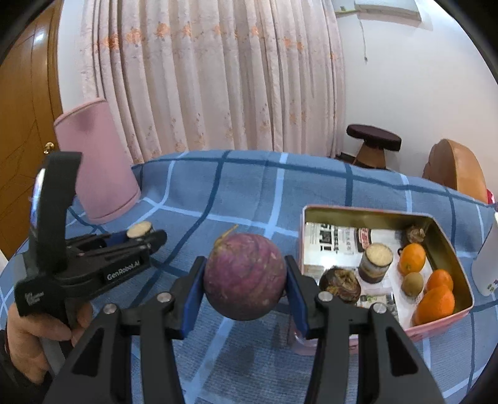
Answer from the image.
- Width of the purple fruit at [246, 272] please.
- The breadth of the purple fruit at [246, 272] is about 0.04 m.
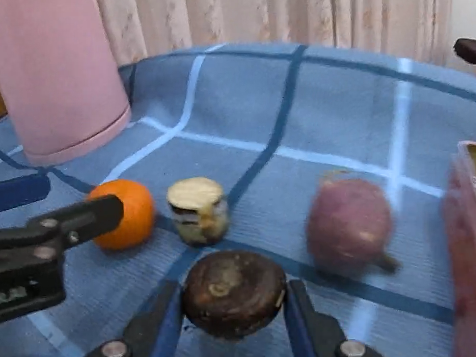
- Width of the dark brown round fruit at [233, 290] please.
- The breadth of the dark brown round fruit at [233, 290] is about 0.03 m.
